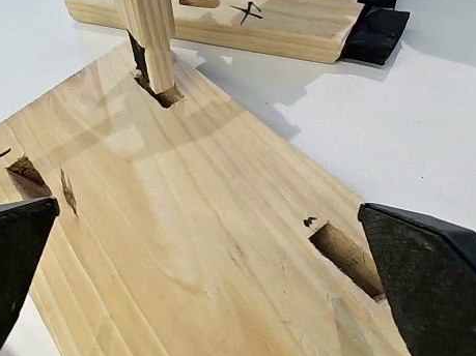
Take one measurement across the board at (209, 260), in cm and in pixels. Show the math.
Actual span ≈ 14.5 cm
Edges: (54, 339), (349, 189)
Span in pixels = √((349 - 54)² + (339 - 189)²) = 331 px
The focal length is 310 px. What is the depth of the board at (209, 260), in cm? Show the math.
Depth = focal length × actual span / span in pixels = 310 × 14.5 / 331 = 13.6 cm
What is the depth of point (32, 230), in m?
0.085
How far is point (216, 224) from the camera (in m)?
0.146
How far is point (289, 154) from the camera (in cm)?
15.9
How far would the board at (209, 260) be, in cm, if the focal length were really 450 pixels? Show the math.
Depth = focal length × actual span / span in pixels = 450 × 14.5 / 331 = 19.7 cm
